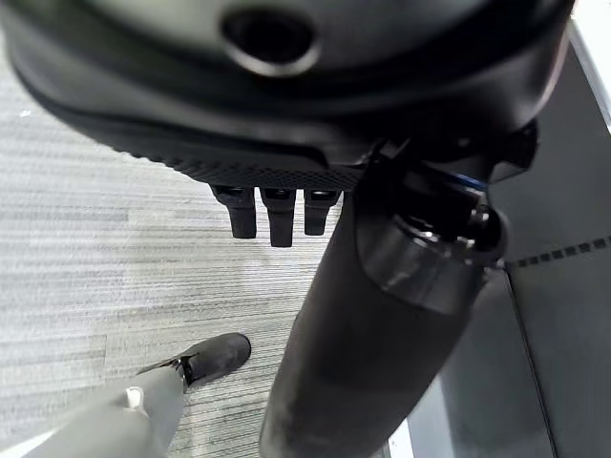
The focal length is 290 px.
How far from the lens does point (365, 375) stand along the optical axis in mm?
76

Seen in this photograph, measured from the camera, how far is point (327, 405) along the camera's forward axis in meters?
0.086

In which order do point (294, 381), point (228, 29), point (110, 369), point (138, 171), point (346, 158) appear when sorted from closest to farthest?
point (228, 29) < point (346, 158) < point (294, 381) < point (110, 369) < point (138, 171)

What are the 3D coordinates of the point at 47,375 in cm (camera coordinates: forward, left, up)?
(47.9, 45.6, -22.7)

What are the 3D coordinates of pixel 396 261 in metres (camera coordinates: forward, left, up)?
(0.063, -0.017, -0.005)

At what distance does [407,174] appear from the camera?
64 millimetres

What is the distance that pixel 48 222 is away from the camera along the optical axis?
20.99 inches

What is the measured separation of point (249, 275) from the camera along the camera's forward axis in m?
0.614

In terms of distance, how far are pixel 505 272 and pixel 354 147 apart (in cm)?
66.8

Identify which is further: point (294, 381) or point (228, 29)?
point (294, 381)

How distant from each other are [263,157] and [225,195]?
59mm

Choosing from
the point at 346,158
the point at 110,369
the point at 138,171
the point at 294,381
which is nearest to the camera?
the point at 346,158

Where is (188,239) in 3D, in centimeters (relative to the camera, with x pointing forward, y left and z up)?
(59.7, 27.0, 0.2)

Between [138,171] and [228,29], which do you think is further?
[138,171]

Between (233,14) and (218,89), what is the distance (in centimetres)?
1.2

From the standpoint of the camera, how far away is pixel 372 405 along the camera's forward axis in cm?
8.0

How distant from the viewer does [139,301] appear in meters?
0.546

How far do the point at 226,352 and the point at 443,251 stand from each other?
0.526m

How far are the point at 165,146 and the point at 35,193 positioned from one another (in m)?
0.692

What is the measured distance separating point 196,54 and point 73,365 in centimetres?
64.9

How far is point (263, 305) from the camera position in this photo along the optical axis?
0.609 metres

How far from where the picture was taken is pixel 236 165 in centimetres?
7.1

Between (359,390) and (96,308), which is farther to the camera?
(96,308)
